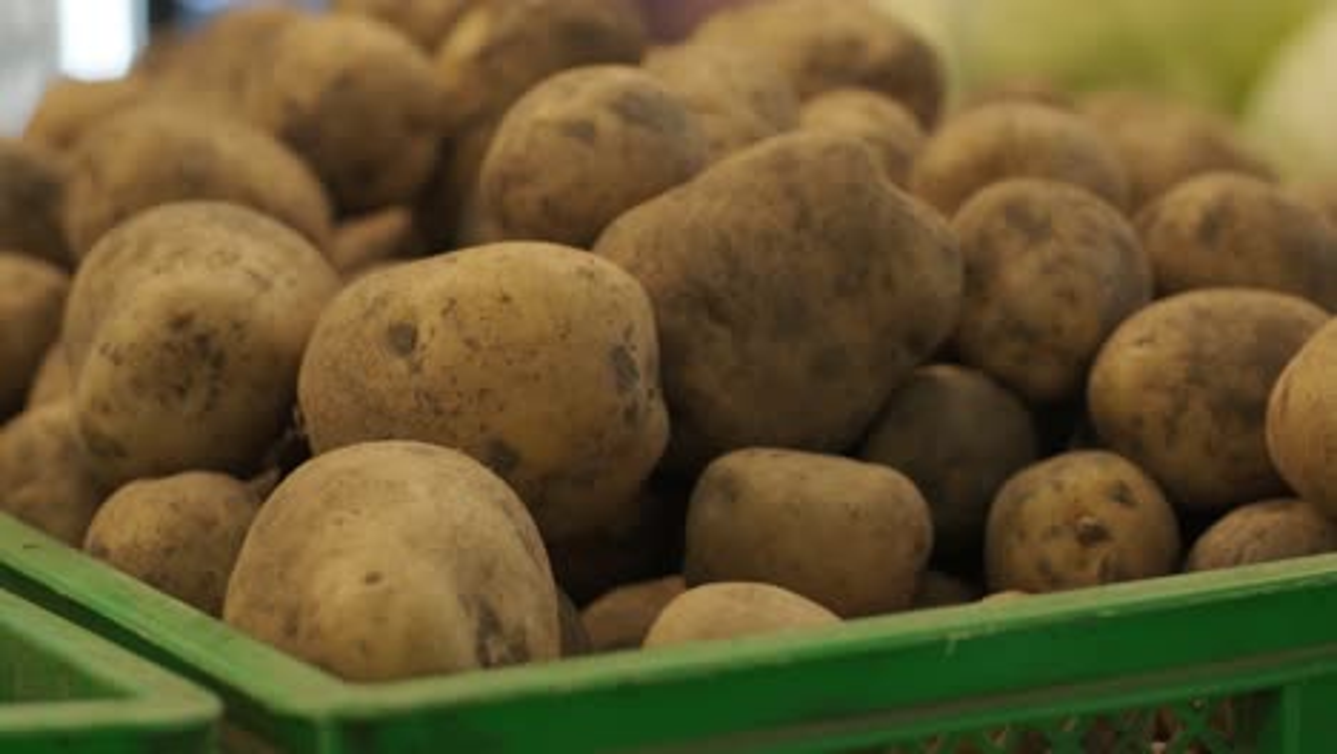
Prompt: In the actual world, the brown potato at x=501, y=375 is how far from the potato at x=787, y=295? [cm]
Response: 10.8 cm.

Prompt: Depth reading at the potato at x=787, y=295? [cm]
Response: 88.1 cm.

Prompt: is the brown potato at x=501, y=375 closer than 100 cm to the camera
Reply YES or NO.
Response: YES.

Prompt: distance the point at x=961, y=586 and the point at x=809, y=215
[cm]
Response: 10.7 cm.

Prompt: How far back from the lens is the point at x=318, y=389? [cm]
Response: 82.7 cm.

